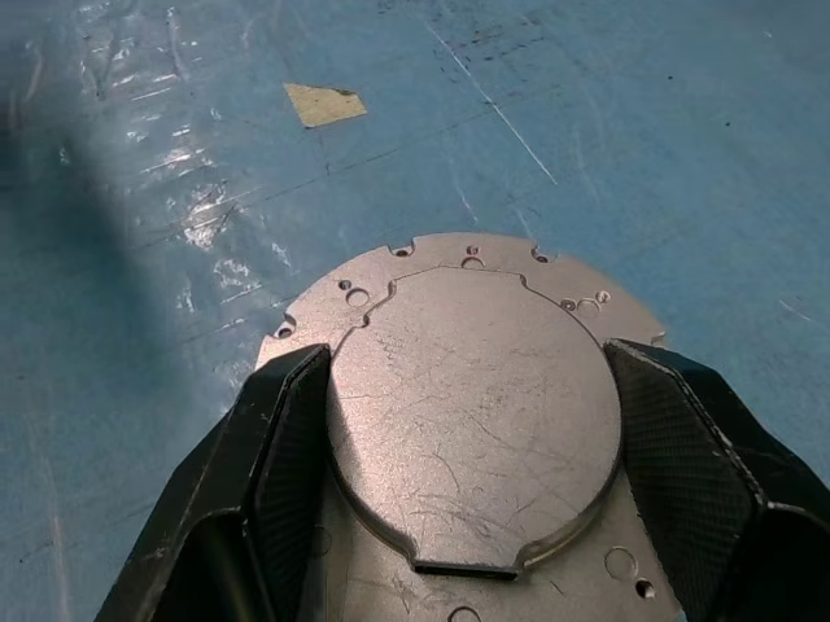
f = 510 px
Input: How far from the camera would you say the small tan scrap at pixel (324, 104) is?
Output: 19.7 centimeters
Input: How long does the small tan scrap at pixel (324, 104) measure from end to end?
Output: 2.9 centimeters
